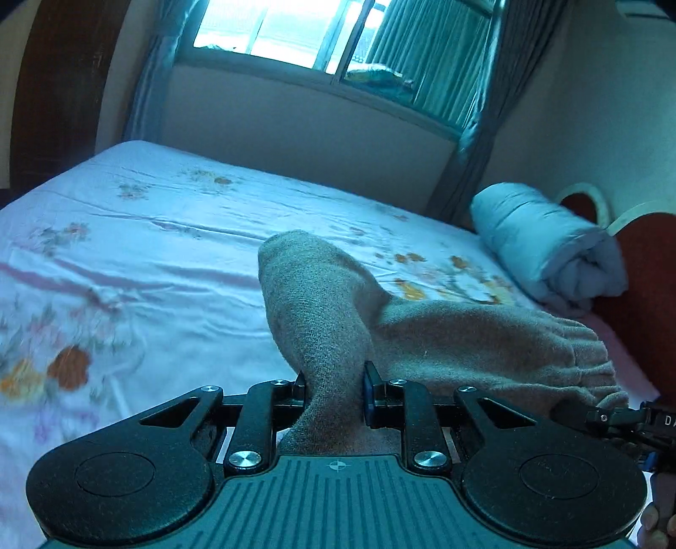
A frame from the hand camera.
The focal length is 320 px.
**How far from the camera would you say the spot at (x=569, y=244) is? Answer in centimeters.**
It's 74.3 centimeters away.

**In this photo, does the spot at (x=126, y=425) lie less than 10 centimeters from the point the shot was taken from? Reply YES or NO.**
YES

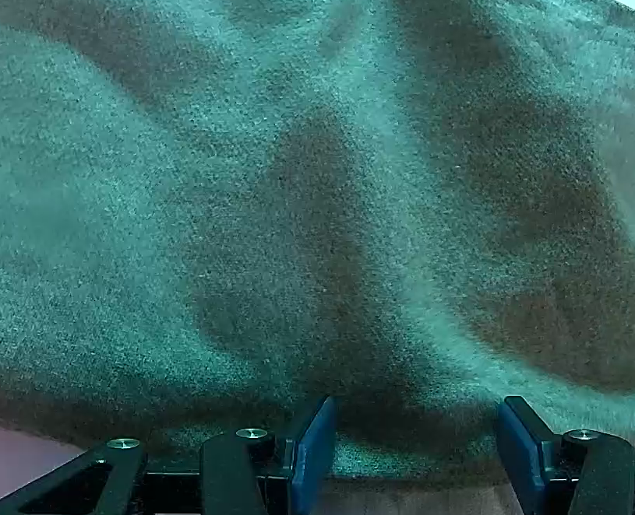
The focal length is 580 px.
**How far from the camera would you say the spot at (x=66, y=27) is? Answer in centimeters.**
It's 17.1 centimeters away.

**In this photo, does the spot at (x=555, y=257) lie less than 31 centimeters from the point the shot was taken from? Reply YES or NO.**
YES

